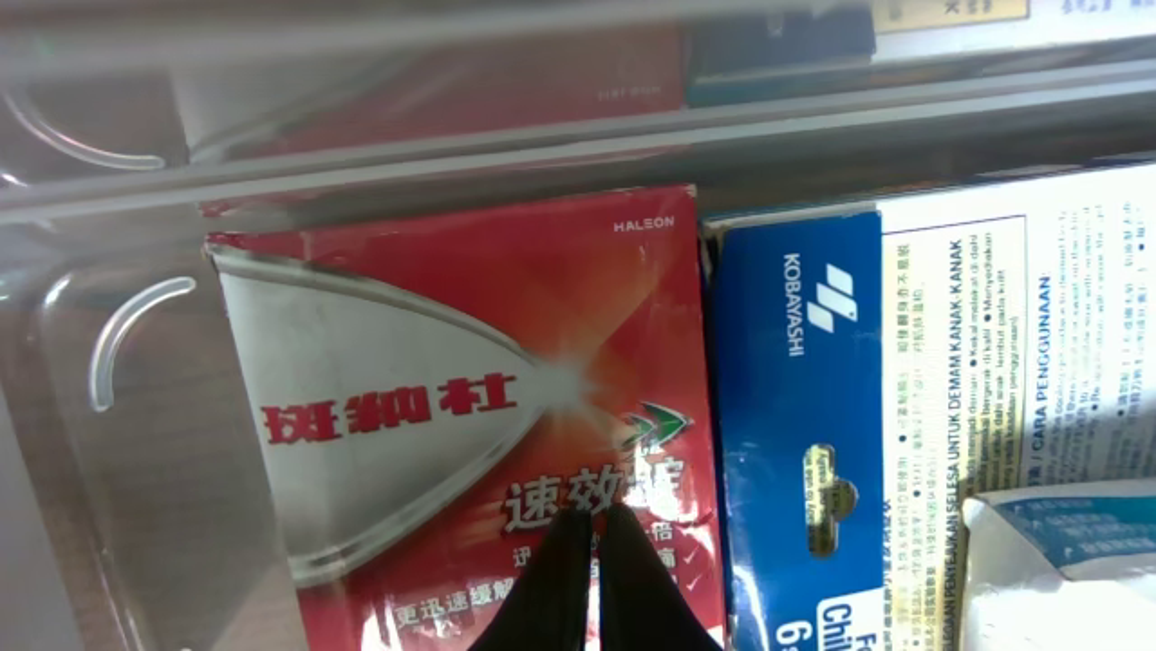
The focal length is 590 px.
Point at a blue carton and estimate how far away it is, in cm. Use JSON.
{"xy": [793, 416], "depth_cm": 9.4}
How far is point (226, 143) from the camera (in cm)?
10.7
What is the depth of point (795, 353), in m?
0.091
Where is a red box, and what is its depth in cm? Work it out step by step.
Position in the image: (452, 362)
Endpoints: (263, 445), (708, 411)
Size in the image = sqrt((708 - 263)**2 + (445 - 411)**2) = 446 px
Real size ~ 6.3 cm
Distance = focal length * real size / size in the image = 590 * 6.3 / 446 = 8.3 cm
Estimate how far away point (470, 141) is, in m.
0.112
